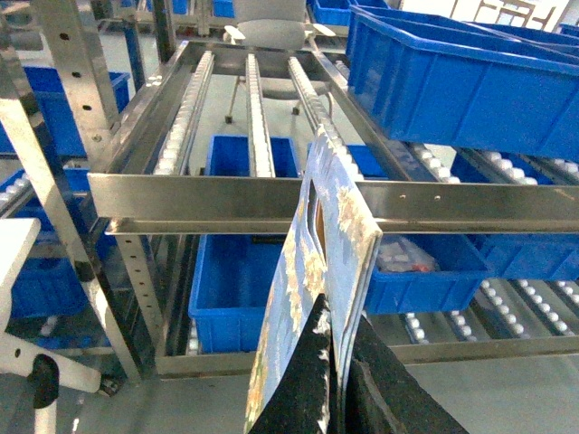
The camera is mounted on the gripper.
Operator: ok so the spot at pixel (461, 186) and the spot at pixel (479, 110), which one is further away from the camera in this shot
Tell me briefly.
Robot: Farther: the spot at pixel (479, 110)
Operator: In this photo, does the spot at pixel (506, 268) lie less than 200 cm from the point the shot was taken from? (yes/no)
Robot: Yes.
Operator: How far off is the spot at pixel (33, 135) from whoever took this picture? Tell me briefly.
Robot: Roughly 52.3 cm from the viewpoint.
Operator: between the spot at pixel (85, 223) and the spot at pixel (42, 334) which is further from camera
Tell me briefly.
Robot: The spot at pixel (42, 334) is further away.
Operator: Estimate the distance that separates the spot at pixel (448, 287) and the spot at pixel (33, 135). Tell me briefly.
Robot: About 100.8 cm, straight-line.
